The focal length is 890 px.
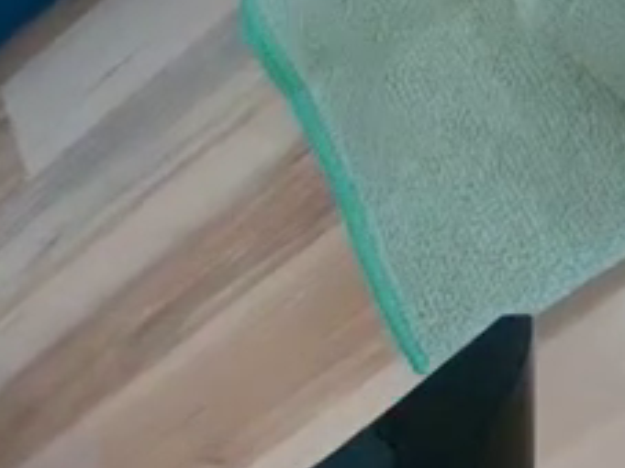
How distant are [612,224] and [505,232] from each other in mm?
28

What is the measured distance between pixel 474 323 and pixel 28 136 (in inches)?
7.42

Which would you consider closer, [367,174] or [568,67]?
[568,67]

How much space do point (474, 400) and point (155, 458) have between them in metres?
0.211

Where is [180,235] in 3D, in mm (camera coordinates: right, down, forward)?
(-38, 0, 291)

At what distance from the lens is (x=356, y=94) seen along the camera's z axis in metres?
0.260

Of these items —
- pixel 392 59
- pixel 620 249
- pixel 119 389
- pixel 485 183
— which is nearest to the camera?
pixel 620 249

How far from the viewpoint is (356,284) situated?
0.250m

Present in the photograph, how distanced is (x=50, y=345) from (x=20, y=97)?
9.4cm

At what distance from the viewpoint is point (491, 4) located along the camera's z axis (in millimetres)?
243

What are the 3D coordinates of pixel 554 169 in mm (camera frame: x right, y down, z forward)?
(61, -16, 221)

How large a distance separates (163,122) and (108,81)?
0.032 meters

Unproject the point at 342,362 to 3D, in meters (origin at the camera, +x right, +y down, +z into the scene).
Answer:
(0.009, 0.034, 0.248)

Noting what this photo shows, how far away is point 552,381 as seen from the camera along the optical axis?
0.212 m

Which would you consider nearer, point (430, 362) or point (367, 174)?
point (430, 362)

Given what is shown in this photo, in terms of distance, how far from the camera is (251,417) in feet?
0.854

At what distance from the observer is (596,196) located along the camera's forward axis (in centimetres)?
21.4

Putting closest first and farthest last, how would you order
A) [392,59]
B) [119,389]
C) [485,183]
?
[485,183] < [392,59] < [119,389]

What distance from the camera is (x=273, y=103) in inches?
11.11

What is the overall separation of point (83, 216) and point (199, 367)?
73mm

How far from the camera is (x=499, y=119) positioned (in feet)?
0.767

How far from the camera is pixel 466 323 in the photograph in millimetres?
224

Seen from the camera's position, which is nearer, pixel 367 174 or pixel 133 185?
pixel 367 174
